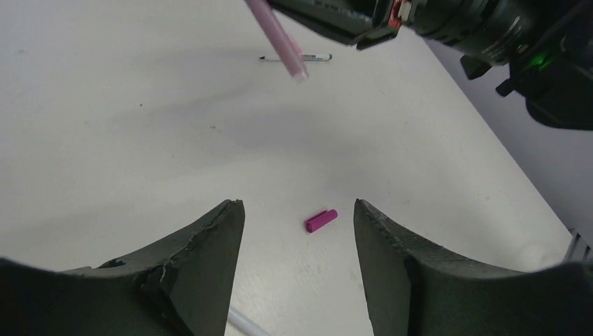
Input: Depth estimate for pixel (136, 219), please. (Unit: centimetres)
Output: about 24.7 centimetres
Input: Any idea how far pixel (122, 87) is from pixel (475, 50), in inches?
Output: about 12.3 inches
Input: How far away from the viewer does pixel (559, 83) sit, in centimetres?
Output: about 19.9 centimetres
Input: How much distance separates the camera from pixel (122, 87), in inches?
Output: about 11.7 inches
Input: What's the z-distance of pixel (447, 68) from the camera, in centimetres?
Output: about 71.4 centimetres
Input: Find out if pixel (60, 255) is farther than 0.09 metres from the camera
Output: yes
